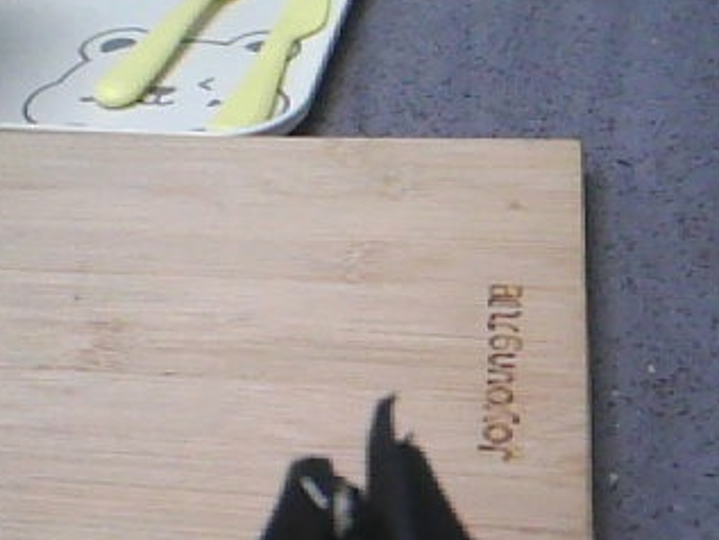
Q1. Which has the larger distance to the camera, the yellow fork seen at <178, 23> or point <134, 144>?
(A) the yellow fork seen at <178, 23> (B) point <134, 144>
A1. (A) the yellow fork seen at <178, 23>

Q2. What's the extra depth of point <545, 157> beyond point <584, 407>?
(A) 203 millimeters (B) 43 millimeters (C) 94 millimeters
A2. (C) 94 millimeters

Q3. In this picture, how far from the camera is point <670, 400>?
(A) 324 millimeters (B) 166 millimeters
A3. (A) 324 millimeters

